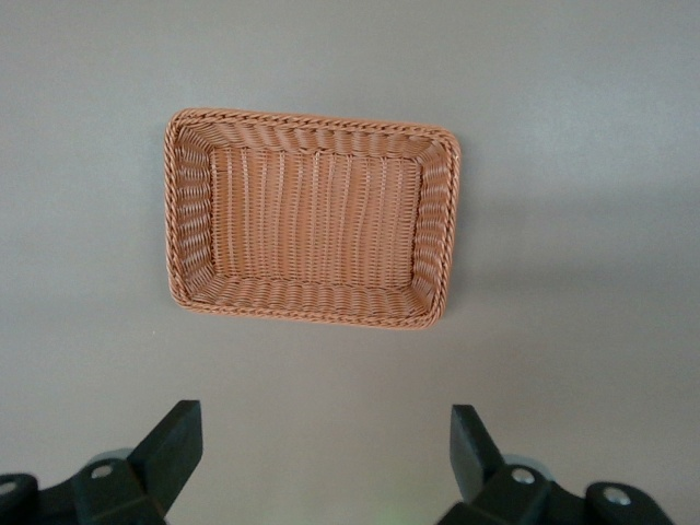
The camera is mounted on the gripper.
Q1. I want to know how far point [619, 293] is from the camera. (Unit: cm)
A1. about 58.2 centimeters

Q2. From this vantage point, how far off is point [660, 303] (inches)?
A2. about 23.0 inches

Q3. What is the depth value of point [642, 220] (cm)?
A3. about 56.1 centimeters

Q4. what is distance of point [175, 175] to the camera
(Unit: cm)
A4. about 50.0 centimeters

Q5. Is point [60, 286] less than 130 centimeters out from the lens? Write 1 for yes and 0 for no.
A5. 1

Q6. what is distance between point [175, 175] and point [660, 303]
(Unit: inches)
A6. about 26.1 inches

